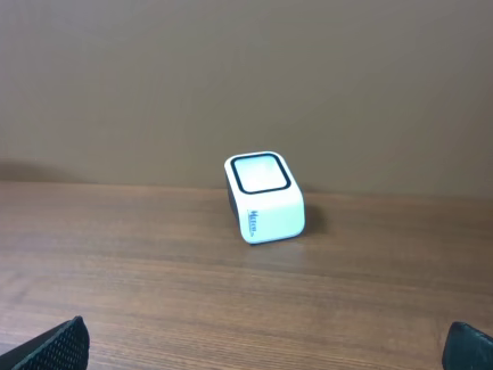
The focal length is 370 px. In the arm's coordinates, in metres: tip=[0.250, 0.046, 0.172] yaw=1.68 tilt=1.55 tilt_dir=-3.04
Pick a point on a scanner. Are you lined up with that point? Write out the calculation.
Scanner: at (264, 196)
Spot straight below the gripper: below the image
Offset right in the image: about -0.008 m
Offset up in the image: about 0.370 m
Image right, in the arm's axes = (cos(yaw), sin(yaw)) = (cos(1.68), sin(1.68)) = (-0.109, 0.994)
Image up, in the arm's axes = (-sin(yaw), cos(yaw)) = (-0.994, -0.109)
Move = offset right * image right + offset up * image up = -0.008 * (-0.109, 0.994) + 0.370 * (-0.994, -0.109) = (-0.367, -0.048) m
Goal = tip + move = (0.250, 0.046) + (-0.367, -0.048) = (-0.117, -0.002) m
Length of the move = sqrt((-0.367)^2 + (-0.048)^2) = 0.370 m
Lined up (within 0.02 m)? 0.370 >= 0.02, so no
